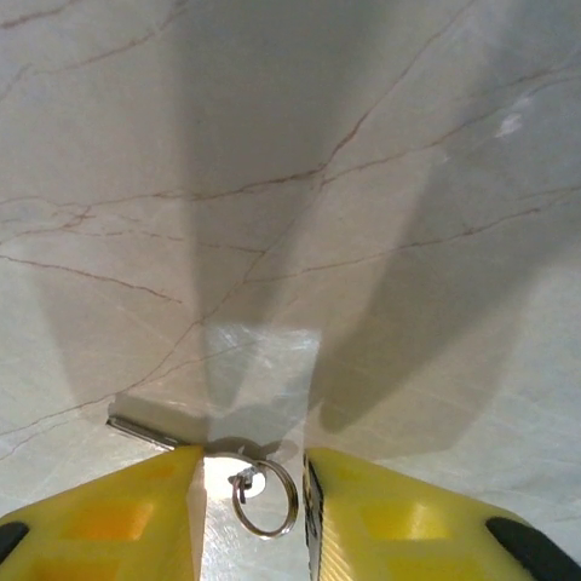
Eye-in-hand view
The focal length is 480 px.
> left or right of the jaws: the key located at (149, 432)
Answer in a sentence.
Aligning the TCP with the key located at (149, 432) requires a shift to the left.
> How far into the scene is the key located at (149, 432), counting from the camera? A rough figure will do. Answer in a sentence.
The camera is separated from the key located at (149, 432) by 9 cm.
